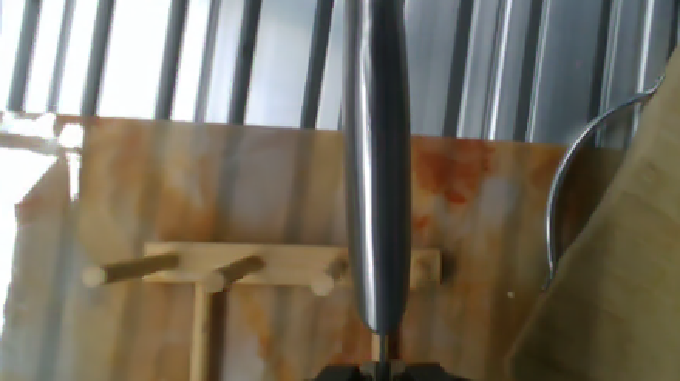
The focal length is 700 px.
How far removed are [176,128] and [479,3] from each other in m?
0.184

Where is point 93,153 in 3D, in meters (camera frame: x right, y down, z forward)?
(-0.135, -0.021, 0.398)

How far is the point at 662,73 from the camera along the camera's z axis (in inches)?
15.00

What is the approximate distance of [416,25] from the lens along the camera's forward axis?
39.2cm

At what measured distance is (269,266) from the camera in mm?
378

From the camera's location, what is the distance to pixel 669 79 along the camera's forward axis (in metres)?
0.364

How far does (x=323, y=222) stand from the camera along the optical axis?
1.275ft

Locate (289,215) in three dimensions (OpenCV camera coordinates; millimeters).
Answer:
(-28, 14, 390)

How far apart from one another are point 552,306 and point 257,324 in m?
0.160

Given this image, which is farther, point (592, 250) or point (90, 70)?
point (90, 70)

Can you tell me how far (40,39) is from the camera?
0.405 meters

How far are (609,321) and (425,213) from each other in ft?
0.371

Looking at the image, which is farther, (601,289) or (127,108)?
(127,108)

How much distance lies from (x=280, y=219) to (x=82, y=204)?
10.8 centimetres

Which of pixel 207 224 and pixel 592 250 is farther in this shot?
pixel 207 224

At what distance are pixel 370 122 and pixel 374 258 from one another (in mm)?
30

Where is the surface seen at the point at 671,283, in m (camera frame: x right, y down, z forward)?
(0.175, 0.049, 0.359)

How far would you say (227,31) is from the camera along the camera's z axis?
399 millimetres

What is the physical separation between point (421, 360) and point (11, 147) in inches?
9.98

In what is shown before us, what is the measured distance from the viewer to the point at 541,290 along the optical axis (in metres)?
0.374

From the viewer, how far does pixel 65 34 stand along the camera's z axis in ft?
1.325
